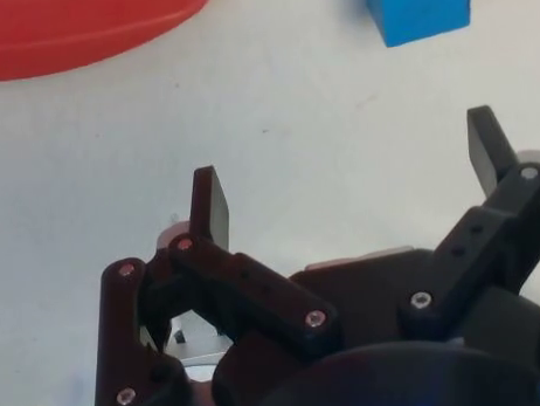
- what depth is the surface at 455,45 at
[cm]
= 48.3
- Measure the surface at 200,137 to the surface at 455,45, straight line. [cm]
= 18.1
- Length of the straight line joining the surface at 181,97 and the surface at 6,291 (cm)?
= 24.1
- depth from camera for the surface at 200,137
[cm]
= 50.5
- Please report the distance between the lens and the surface at 397,26. [cm]
= 40.9
